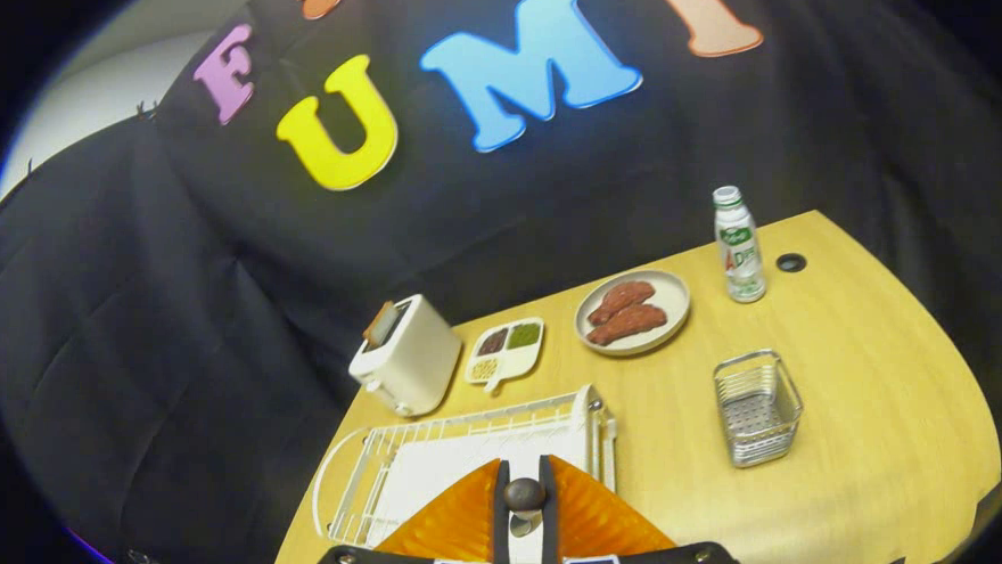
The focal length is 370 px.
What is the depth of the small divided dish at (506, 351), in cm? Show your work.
Actual size ≈ 17.9 cm
Edge pixels: (463, 375), (543, 332)
Size in the image = √((543 - 463)² + (375 - 332)²) = 91 px
Depth = focal length × actual size / size in the image = 370 × 17.9 / 91 = 72.8 cm
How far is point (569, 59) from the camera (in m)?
0.514
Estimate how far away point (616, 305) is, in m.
0.644
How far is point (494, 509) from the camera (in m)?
0.101
